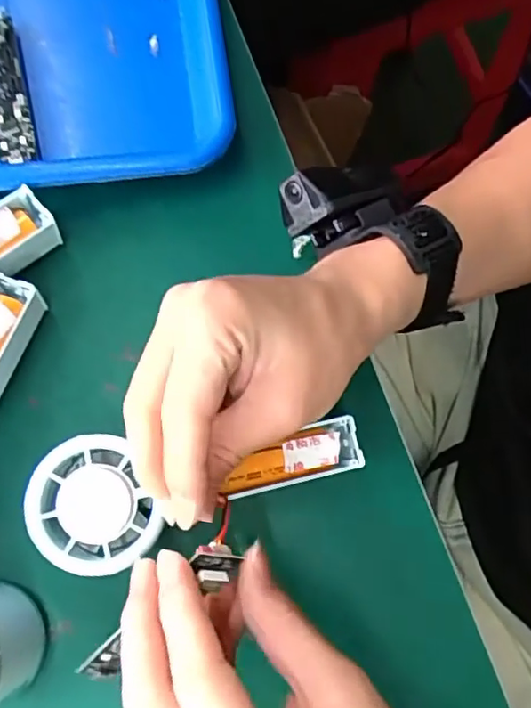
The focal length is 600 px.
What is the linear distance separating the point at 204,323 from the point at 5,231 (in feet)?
0.472

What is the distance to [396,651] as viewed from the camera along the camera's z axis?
0.312 metres

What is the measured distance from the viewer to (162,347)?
0.228m

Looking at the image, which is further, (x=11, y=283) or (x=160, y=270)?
(x=160, y=270)

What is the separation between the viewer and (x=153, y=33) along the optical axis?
360 mm

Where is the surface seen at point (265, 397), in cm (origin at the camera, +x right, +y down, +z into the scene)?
(0.0, 1.7, 23.8)

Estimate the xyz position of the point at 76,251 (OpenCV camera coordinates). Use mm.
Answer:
(-104, -56, 329)

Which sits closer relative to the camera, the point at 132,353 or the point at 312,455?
the point at 312,455

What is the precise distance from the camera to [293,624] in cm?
21.9

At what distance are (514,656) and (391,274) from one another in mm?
345

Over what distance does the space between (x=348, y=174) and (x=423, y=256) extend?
6.4 centimetres

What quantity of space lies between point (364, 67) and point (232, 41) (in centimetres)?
38.5

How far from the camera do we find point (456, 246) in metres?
0.292

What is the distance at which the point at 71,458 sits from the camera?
25.2cm

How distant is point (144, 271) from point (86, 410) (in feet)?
0.271

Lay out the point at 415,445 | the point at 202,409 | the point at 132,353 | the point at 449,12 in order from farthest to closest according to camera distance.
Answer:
the point at 449,12
the point at 415,445
the point at 132,353
the point at 202,409

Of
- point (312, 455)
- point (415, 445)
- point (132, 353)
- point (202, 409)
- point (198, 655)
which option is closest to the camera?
point (198, 655)

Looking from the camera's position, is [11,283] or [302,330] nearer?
[302,330]

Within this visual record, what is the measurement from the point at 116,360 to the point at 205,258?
0.075 metres

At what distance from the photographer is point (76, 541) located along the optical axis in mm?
244

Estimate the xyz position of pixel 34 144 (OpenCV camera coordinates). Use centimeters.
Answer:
(-12.8, -11.6, 33.2)

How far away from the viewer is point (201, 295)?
0.226 meters

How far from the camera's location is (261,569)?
0.745 ft
